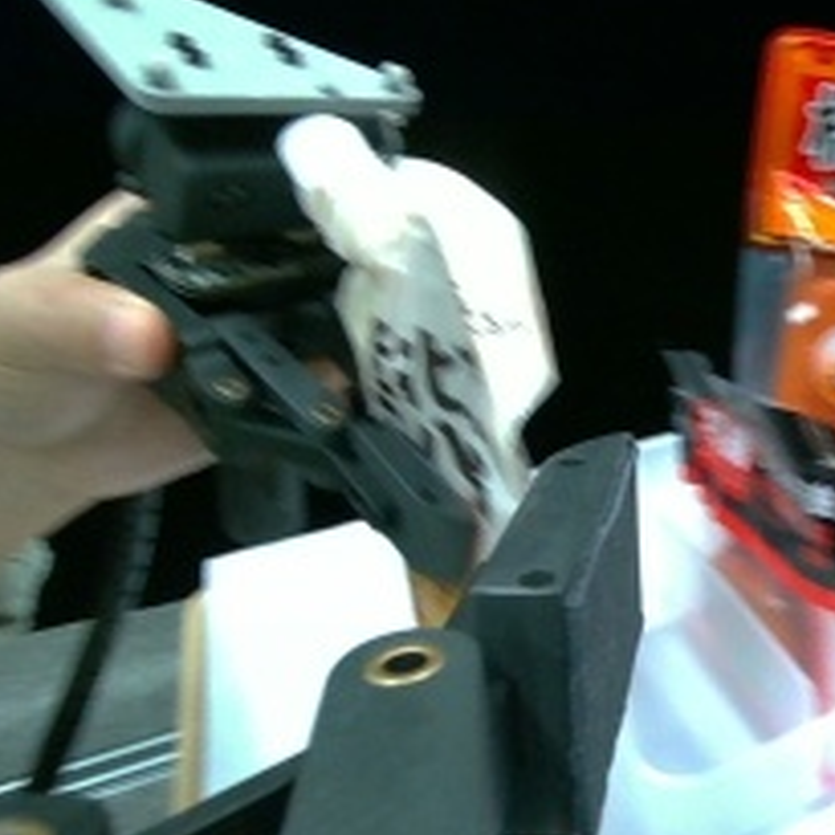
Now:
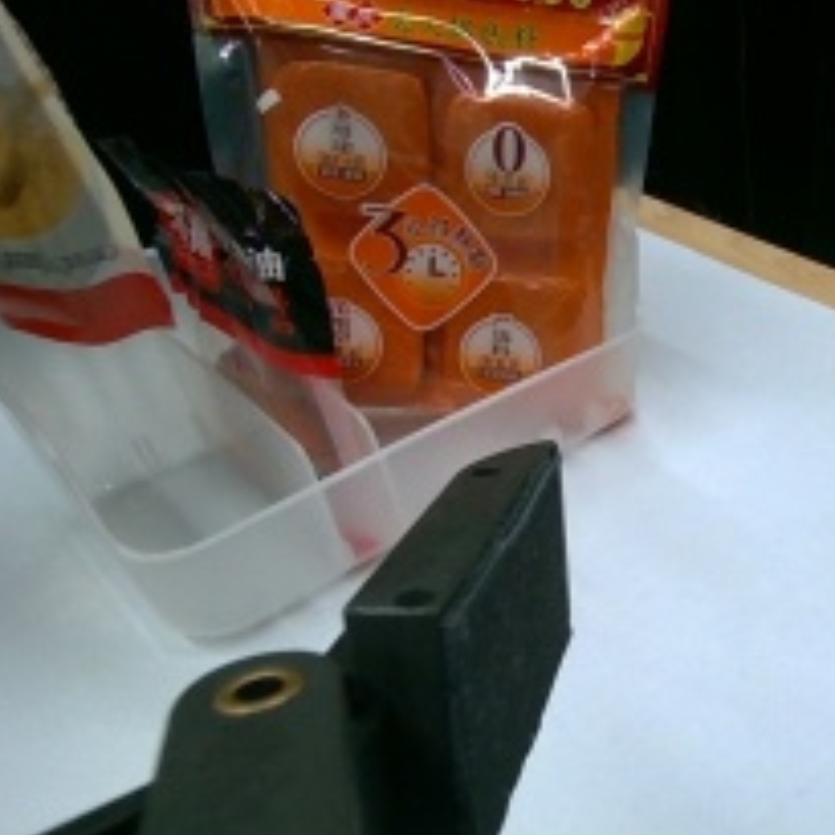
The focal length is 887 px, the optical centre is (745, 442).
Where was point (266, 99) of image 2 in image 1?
[796, 311]
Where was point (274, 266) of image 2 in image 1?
[828, 505]
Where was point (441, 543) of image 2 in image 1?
on the gripper
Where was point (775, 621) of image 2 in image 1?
out of view
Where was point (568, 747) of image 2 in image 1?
out of view
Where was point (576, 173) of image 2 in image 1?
out of view
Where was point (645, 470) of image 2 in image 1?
out of view
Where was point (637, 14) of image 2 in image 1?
out of view
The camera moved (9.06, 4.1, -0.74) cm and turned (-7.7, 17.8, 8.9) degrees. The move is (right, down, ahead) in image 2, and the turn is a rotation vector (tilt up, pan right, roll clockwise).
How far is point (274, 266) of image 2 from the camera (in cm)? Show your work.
Match in image 1: (828, 505)
Lens distortion: small
Corrected for the turn = (828, 505) rotated by (7.7, -17.8, -8.9) degrees = (549, 393)
Shift in x = 549 − 274 = 275 px
Pixels from centre = 549 − 745 = -196 px
Depth = (focal length × move right − pixels from centre × move ahead) ÷ shift = (887 × 9.06 − (-196) × (-0.74)) ÷ 275 = (8036.22 − 145.04) ÷ 275 = 7891.18 ÷ 275 = 28.7 cm
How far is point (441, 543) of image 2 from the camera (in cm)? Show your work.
Match in image 1: it moves with the camera, so can't triangulate
Estimated depth ≈ 7.9 cm
